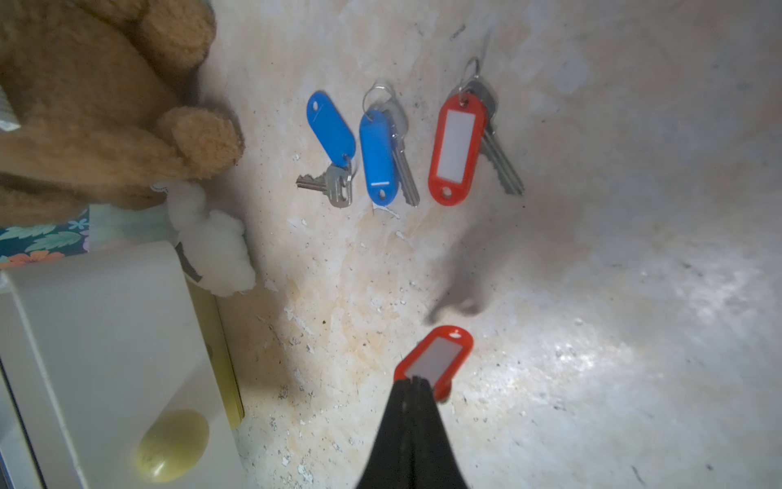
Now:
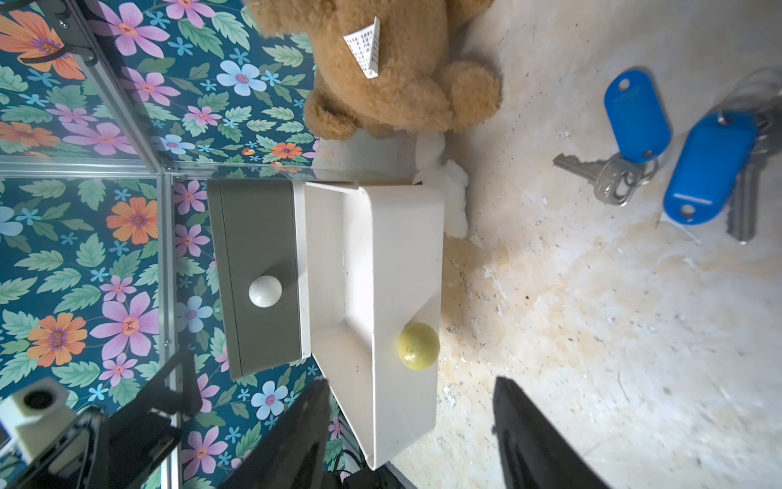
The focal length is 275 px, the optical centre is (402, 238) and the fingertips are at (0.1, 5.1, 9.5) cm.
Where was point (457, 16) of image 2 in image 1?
[166, 64]
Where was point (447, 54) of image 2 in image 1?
[171, 103]
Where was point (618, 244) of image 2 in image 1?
[360, 239]
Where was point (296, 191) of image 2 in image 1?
out of view
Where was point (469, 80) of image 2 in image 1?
[192, 123]
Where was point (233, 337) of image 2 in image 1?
out of view
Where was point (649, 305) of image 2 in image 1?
[393, 283]
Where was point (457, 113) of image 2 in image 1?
[191, 159]
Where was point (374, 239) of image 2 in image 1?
[38, 339]
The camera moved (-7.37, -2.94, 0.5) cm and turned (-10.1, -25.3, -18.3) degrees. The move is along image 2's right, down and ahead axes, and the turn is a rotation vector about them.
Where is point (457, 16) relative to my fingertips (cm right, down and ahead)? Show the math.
Match in image 1: (166, 64)
Lens distortion: small
With the camera's turn undone = (166, 64) rotated by (10.1, 25.3, 18.3) degrees = (371, -13)
Shift in x = 371 - 457 = -86 px
Pixels from centre = 371 - 402 = -31 px
Depth = (focal length · move right - pixels from centre · move ahead) / shift = (275 · (-7.37) - (-31) · 0.5) / (-86) = (-2026.75 - (-15.5)) / (-86) = -2011.25 / (-86) = 23.4 cm
Right of the camera ≈ 4.6 cm
Down from the camera ≈ -17.7 cm
From the fingertips = (right, down, depth) - fingertips = (4.6, -17.7, 23.4) - (0.1, 5.1, 9.5) = (4.5, -22.8, 13.9) cm
Between the fingers? no
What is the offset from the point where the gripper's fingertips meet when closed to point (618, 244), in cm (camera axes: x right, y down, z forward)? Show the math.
Match in image 1: (360, 239)
Lens distortion: small
With the camera's turn undone = (360, 239) rotated by (10.1, 25.3, 18.3) degrees = (493, 196)
Shift in x = 493 - 618 = -125 px
Pixels from centre = 493 - 402 = 91 px
Depth = (focal length · move right - pixels from centre · move ahead) / shift = (275 · (-7.37) - 91 · 0.5) / (-125) = (-2026.75 - 45.5) / (-125) = -2072.25 / (-125) = 16.6 cm
Right of the camera = (x - centre x) · depth / focal length = (618 - 402) · 16.6 / 275 = 13.0 cm
Down from the camera = (y - centre y) · depth / focal length = (244 - 238) · 16.6 / 275 = 0.4 cm
From the fingertips = (right, down, depth) - fingertips = (13.0, 0.4, 16.6) - (0.1, 5.1, 9.5) = (12.9, -4.7, 7.1) cm
Between the fingers? no
